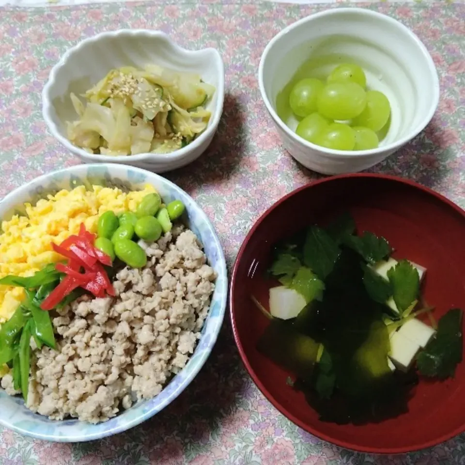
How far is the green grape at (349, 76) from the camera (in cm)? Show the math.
Edges: (327, 77), (366, 82)
Physical span ≈ 2.2 cm
Span in pixels = sqrt((366 - 327)^2 + (82 - 77)^2) = 39 px
Focal length ≈ 500 px
Depth = focal length * physical span / span in pixels = 500 * 2.2 / 39 = 28.2 cm
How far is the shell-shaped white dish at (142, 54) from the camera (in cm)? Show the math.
Edges: (41, 101), (224, 101)
Physical span ≈ 10.8 cm
Span in pixels = 224 - 41 = 183 px
Depth = focal length * physical span / span in pixels = 500 * 10.8 / 183 = 29.5 cm
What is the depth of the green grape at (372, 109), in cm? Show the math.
Edges: (380, 92), (362, 126)
Physical span ≈ 2.2 cm
Span in pixels = sqrt((380 - 362)^2 + (126 - 92)^2) = 38 px
Depth = focal length * physical span / span in pixels = 500 * 2.2 / 38 = 28.9 cm
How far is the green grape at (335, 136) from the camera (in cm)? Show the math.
Edges: (316, 142), (355, 141)
Physical span ≈ 2.0 cm
Span in pixels = sqrt((355 - 316)^2 + (142 - 141)^2) = 39 px
Depth = focal length * physical span / span in pixels = 500 * 2.0 / 39 = 25.6 cm
